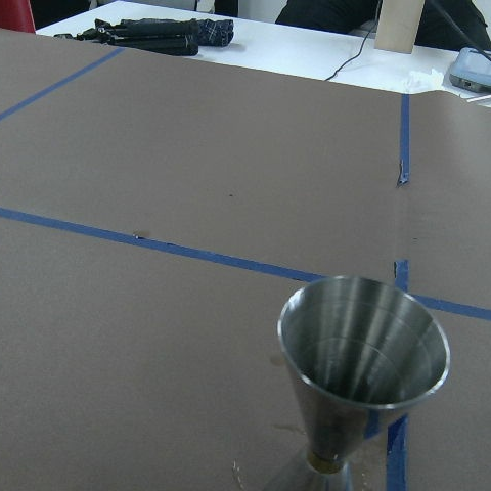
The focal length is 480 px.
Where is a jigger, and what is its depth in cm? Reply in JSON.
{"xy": [365, 350], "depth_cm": 15.8}
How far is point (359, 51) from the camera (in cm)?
113.8
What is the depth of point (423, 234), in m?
0.381
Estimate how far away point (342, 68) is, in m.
1.032
